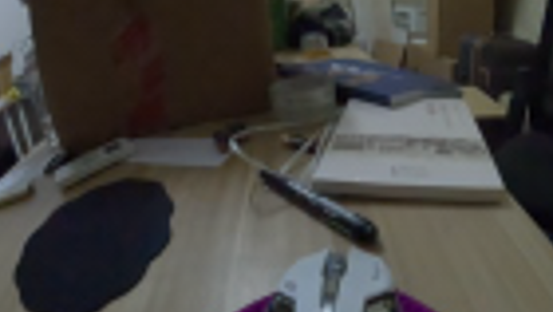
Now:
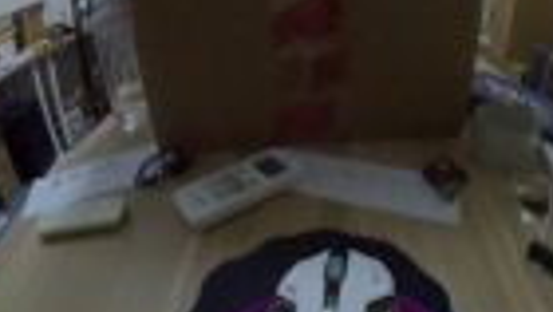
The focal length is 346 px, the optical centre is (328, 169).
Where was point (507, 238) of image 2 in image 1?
[253, 172]
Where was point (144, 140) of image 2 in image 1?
[57, 148]
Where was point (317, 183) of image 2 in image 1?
[142, 155]
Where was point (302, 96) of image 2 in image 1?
[139, 97]
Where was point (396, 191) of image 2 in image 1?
[189, 152]
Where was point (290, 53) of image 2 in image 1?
[125, 67]
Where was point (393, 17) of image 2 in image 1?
[187, 26]
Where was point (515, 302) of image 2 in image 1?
[226, 212]
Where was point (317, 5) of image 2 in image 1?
[136, 31]
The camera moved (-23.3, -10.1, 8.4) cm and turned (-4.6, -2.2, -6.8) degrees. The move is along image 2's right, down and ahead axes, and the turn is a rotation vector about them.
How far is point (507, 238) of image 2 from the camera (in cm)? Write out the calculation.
Match in image 1: (253, 172)
Lens distortion: too large to triangulate
Estimated depth ≈ 28.9 cm
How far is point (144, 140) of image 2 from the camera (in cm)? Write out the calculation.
Match in image 1: (57, 148)
Lens distortion: too large to triangulate
Estimated depth ≈ 45.9 cm
